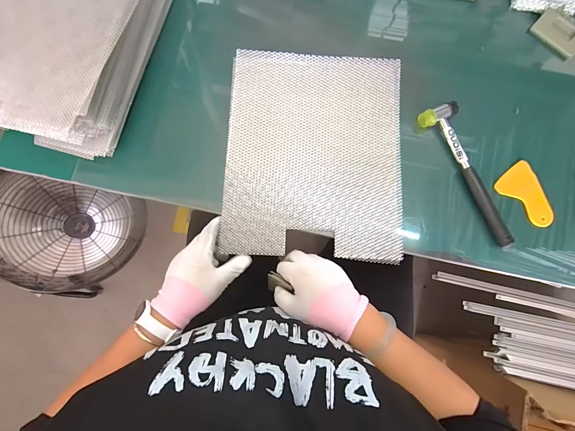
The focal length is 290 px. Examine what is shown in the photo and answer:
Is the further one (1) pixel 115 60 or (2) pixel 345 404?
(1) pixel 115 60

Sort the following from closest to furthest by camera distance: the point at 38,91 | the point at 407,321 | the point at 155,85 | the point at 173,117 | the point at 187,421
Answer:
the point at 187,421 < the point at 38,91 < the point at 407,321 < the point at 155,85 < the point at 173,117

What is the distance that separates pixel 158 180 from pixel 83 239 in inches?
11.44

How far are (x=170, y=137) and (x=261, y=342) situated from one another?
89.3 cm

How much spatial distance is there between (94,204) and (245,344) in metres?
0.84

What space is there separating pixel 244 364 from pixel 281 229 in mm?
216

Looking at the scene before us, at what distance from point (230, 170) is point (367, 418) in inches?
13.94

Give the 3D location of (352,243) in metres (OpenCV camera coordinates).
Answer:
(0.100, 0.043, 0.442)

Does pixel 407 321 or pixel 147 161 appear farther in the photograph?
pixel 147 161

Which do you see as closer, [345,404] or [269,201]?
[345,404]

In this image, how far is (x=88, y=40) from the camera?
39.3cm

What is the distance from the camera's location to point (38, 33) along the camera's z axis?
15.63 inches

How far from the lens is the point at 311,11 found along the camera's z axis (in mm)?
616

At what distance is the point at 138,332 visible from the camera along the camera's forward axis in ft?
1.22

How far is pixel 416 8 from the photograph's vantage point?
553 millimetres

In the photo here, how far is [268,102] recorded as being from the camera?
47.6 centimetres

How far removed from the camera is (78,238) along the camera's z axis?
0.89 meters

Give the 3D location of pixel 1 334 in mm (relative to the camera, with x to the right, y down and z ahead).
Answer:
(-1411, 586, 1416)

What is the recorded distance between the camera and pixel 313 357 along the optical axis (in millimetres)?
277

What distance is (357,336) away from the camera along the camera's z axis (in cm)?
35.4

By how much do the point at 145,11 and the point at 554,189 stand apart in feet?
2.73

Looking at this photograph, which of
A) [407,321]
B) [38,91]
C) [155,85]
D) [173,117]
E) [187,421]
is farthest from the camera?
[173,117]

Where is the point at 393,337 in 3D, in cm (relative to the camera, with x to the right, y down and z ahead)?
(13.0, 15.0, 35.2)
